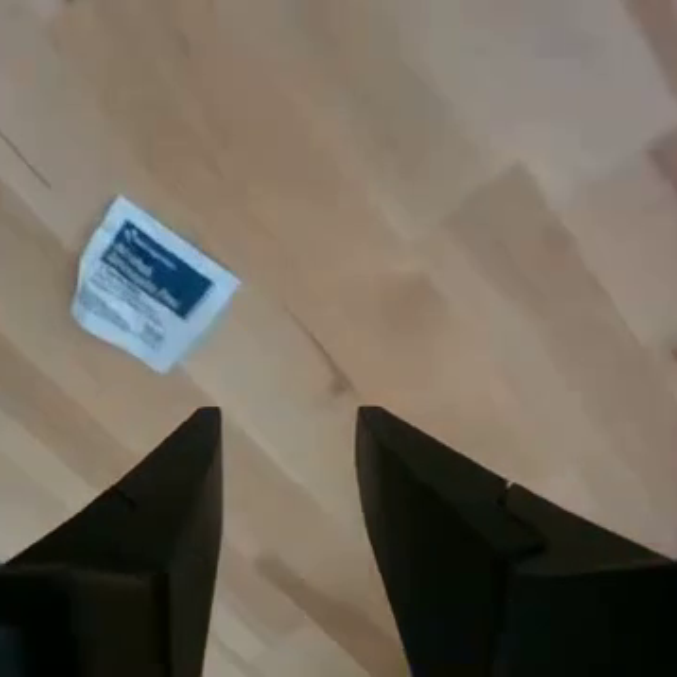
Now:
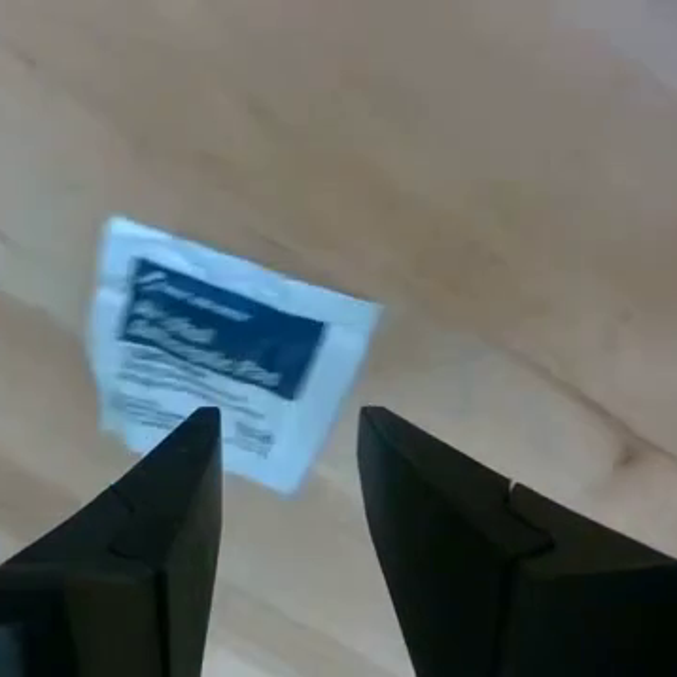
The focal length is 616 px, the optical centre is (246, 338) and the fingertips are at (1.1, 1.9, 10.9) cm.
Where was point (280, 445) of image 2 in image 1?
[166, 345]
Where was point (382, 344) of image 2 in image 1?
[236, 301]
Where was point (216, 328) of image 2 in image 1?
[155, 268]
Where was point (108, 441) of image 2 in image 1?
[65, 320]
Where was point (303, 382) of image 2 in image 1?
[191, 311]
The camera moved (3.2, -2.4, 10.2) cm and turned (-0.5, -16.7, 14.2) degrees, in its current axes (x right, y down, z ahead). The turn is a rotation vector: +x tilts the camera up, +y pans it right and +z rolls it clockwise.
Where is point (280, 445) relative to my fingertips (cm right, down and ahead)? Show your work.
In image 1: (166, 345)
Lens distortion: small
Corrected for the turn = (166, 345) rotated by (0.5, 16.7, -14.2) degrees = (349, 337)
Shift in y = 337 - 445 = -108 px
Pixels from centre = 337 - 338 = -1 px
Depth = (focal length * move down - pixels from centre * move ahead) / shift = (616 * (-2.4) - (-1) * 10.2) / (-108) = (-1478.4 - (-10.2)) / (-108) = -1468.2 / (-108) = 13.6 cm
Right of the camera = (x - centre x) * depth / focal length = (280 - 246) * 13.6 / 616 = 0.8 cm
Down from the camera = (y - centre y) * depth / focal length = (445 - 338) * 13.6 / 616 = 2.4 cm
Offset = (right, down, depth) - fingertips = (0.8, 2.4, 13.6) - (1.1, 1.9, 10.9) = (-0.3, 0.5, 2.7) cm
Between the fingers? no
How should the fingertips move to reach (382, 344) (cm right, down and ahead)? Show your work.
In image 1: (236, 301)
Lens distortion: small
Corrected for the turn = (236, 301) rotated by (0.5, 16.7, -14.2) degrees = (408, 275)
Shift in y = 275 - 344 = -69 px
Pixels from centre = 275 - 338 = -63 px
Depth = (focal length * move down - pixels from centre * move ahead) / shift = (616 * (-2.4) - (-63) * 10.2) / (-69) = (-1478.4 - (-642.6)) / (-69) = -835.8 / (-69) = 12.1 cm
Right of the camera = (x - centre x) * depth / focal length = (382 - 246) * 12.1 / 616 = 2.7 cm
Down from the camera = (y - centre y) * depth / focal length = (344 - 338) * 12.1 / 616 = 0.1 cm
Offset = (right, down, depth) - fingertips = (2.7, 0.1, 12.1) - (1.1, 1.9, 10.9) = (1.6, -1.8, 1.2) cm
Between the fingers? no
